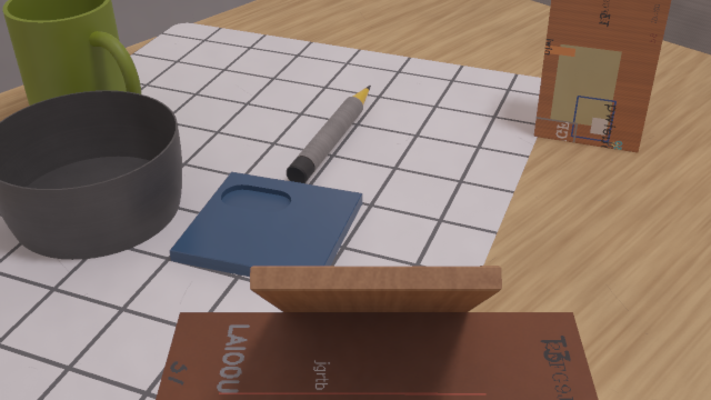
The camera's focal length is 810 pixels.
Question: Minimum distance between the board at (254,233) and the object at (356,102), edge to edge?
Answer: 7 millimetres

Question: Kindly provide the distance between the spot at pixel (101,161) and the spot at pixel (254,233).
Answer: 142 millimetres

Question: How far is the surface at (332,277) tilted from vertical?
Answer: 47 degrees

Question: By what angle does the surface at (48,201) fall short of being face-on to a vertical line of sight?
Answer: 89 degrees

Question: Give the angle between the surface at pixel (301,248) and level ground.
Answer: 0 degrees

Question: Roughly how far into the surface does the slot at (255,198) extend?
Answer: 4 millimetres

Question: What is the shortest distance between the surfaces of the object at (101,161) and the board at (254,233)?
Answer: 16 millimetres

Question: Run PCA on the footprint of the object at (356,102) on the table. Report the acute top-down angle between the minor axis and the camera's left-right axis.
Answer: 23 degrees

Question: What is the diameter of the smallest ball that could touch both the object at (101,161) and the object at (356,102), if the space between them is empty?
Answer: 66 millimetres

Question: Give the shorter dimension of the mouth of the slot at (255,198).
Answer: 24 millimetres

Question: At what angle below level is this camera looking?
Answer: 35 degrees

